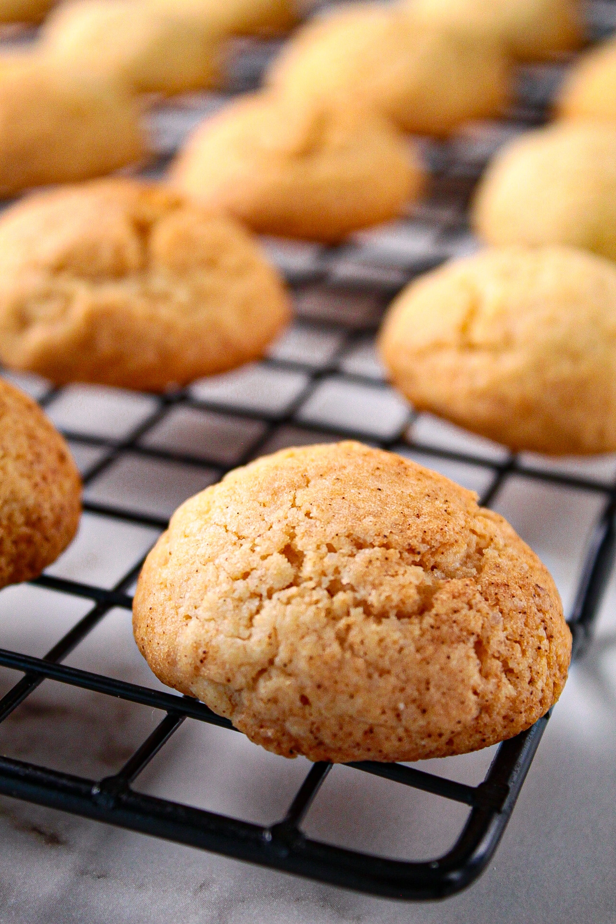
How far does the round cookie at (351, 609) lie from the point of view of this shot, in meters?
Looks like 0.178 m.
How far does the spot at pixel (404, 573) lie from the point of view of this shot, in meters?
Looks like 0.181 m.
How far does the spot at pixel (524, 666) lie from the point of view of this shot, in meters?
Looks like 0.181 m.
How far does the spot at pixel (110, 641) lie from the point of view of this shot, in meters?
Looks like 0.217 m.
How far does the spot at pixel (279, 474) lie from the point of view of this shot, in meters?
Looks like 0.194 m.
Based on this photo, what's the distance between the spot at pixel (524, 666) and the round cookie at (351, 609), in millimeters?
Somewhere around 22 mm.
